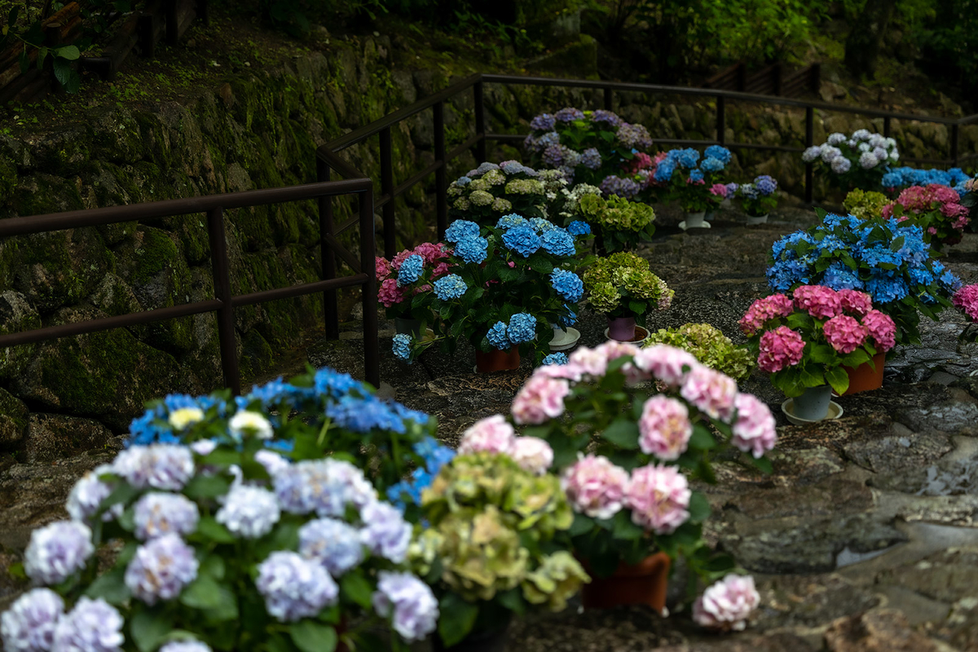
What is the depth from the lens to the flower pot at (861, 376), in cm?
346.1
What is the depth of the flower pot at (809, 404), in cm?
329.3
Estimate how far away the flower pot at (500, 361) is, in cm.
403.1
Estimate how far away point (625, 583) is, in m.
2.039
